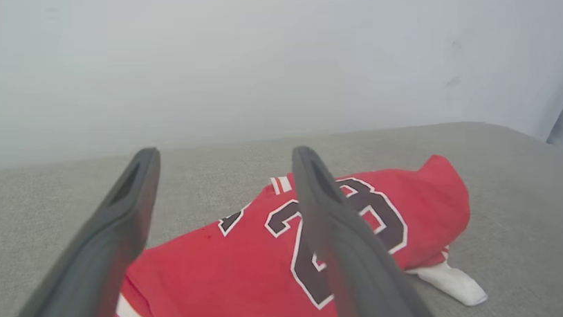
Estimate the real-world distance between the surface at [82, 202] and the surface at [431, 194]. I need it in metres. Digits only.
0.322

Tell me if the surface at [431, 194] is beyond 0.4 m from the camera. Yes or no?
no

Of the surface at [82, 202] and the surface at [76, 256], is the latter farther from the camera? Yes or no?
no

Tell me the distance between the surface at [198, 169] and the surface at [220, 177]. I need it in metres. Digits only.
0.031

Farther one, the surface at [198, 169] or the surface at [28, 203]?
surface at [198, 169]

